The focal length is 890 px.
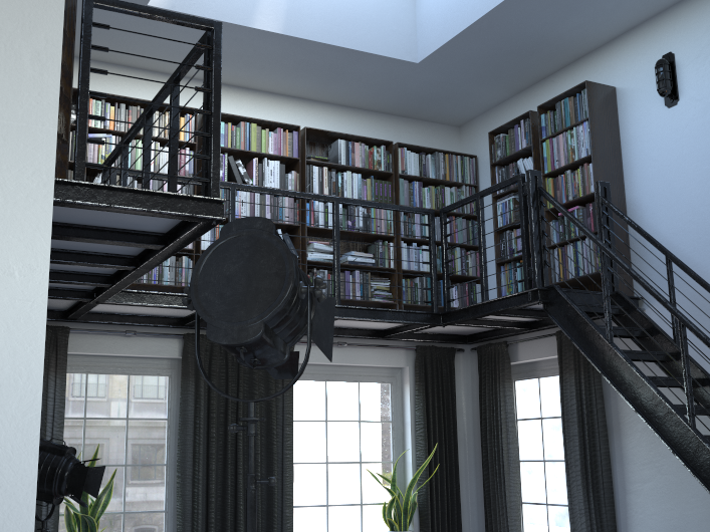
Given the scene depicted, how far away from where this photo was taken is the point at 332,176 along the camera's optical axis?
751 centimetres

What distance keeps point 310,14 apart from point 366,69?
728 millimetres

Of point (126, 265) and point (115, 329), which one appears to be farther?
point (115, 329)

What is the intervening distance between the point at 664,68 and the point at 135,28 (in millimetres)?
3786

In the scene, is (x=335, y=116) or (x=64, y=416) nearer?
(x=64, y=416)

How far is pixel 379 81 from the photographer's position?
7506mm

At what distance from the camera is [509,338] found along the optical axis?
7660mm

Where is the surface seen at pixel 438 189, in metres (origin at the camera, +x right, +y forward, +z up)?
(0.74, 7.99, 0.69)

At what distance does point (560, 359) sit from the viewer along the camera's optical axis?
273 inches

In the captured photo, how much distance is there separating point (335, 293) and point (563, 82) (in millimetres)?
2626

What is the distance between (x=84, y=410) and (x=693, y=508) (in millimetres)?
4270

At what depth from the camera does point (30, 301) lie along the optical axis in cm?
194

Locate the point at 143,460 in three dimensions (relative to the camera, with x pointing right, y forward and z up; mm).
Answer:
(-1604, 6682, -1471)

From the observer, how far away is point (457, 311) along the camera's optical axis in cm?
677

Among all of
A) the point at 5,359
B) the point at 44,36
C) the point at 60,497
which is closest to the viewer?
the point at 5,359

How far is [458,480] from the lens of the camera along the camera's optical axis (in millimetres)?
7665

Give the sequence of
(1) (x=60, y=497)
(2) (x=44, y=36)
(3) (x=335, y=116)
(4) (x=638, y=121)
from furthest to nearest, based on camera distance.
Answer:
1. (3) (x=335, y=116)
2. (4) (x=638, y=121)
3. (1) (x=60, y=497)
4. (2) (x=44, y=36)

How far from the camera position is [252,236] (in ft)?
8.06

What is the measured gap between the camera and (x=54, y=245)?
14.7ft

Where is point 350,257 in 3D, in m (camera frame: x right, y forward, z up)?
(-0.04, 7.45, 0.07)

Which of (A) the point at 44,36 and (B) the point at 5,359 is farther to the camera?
(A) the point at 44,36

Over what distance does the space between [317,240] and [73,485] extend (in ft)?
9.95

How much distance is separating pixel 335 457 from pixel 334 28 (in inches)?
137
